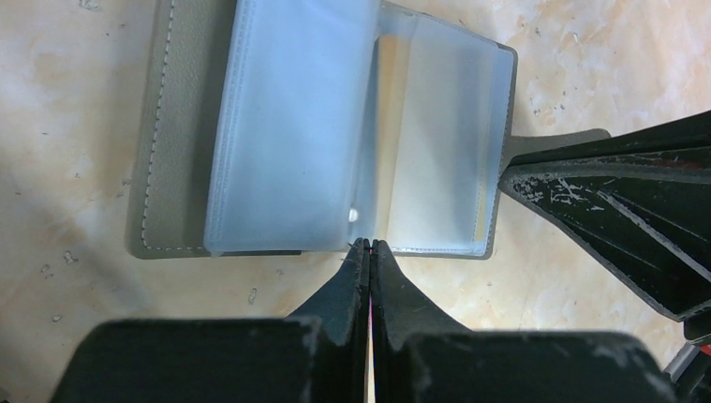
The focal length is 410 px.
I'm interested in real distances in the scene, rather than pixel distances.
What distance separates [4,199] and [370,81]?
122 mm

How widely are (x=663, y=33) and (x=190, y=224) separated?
30.4 cm

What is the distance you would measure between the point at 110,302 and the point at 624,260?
18.2 centimetres

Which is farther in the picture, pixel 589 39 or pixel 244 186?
pixel 589 39

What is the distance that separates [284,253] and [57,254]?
0.070m

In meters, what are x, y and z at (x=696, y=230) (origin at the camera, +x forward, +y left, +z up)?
(0.130, -0.115, -0.010)

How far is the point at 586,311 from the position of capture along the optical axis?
23.8 cm

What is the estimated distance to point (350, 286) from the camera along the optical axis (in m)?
0.098

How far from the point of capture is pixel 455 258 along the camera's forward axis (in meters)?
0.189

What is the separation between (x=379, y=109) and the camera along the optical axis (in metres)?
0.157

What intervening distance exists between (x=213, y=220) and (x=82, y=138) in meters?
0.050

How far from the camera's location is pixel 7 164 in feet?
0.393

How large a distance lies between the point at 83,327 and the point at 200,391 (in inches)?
5.04

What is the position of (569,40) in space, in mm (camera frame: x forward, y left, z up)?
(215, -117, 88)

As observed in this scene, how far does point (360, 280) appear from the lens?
0.339ft

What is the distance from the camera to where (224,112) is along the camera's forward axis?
119 mm

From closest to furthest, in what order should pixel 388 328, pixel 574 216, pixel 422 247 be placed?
1. pixel 388 328
2. pixel 574 216
3. pixel 422 247

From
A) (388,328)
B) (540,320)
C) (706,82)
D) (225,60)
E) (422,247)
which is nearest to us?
(388,328)

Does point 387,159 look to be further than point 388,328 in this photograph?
Yes

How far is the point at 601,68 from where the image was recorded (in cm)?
22.7

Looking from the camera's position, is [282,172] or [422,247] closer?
[282,172]

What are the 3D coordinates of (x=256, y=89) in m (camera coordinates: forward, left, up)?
(0.123, 0.030, 0.034)

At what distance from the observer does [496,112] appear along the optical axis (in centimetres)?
18.2
